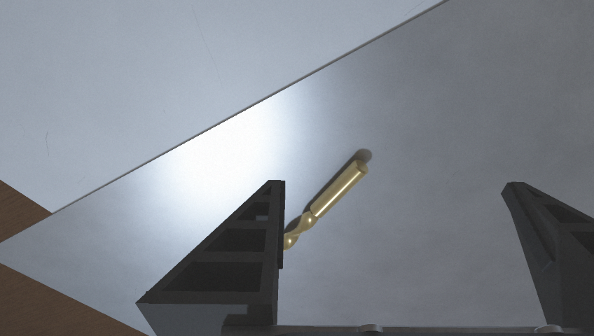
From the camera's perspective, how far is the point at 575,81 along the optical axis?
20.1 cm

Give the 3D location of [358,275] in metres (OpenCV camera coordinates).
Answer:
(0.058, 0.101, 0.342)

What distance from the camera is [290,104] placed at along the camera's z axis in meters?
0.216

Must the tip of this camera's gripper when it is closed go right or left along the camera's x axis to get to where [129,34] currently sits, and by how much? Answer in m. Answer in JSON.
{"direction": "left", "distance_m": 0.118}

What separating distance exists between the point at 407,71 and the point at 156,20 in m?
0.134

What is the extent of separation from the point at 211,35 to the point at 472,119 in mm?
159

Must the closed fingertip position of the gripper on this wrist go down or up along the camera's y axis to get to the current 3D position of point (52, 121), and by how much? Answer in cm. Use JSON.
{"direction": "up", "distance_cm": 3.6}

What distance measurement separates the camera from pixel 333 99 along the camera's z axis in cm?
21.2

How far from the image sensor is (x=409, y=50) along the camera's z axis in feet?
0.627

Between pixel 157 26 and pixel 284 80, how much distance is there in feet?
0.234

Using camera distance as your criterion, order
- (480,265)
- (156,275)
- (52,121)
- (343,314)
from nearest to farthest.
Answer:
1. (52,121)
2. (480,265)
3. (156,275)
4. (343,314)

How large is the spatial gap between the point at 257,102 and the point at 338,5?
0.071m

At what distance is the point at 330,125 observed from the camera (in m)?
0.225

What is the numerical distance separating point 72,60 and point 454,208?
0.885 feet

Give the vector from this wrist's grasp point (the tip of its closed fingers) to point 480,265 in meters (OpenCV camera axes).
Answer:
(0.133, 0.082, 0.211)

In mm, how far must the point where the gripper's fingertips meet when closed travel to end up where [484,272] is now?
274

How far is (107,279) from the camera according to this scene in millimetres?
357

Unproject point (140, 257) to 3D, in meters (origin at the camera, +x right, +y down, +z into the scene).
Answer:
(-0.142, 0.081, 0.329)

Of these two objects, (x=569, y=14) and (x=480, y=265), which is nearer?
(x=569, y=14)

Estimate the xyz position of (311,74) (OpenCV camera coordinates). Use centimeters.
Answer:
(0.8, -5.2, 20.3)

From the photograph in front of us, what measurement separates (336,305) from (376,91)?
0.255 meters

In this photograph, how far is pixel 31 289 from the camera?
7.467 ft

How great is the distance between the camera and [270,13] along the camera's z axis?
0.595 ft

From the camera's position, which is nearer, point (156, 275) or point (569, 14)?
point (569, 14)

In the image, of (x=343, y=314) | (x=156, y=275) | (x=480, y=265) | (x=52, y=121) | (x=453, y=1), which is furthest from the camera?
(x=343, y=314)

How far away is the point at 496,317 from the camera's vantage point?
39.3 centimetres
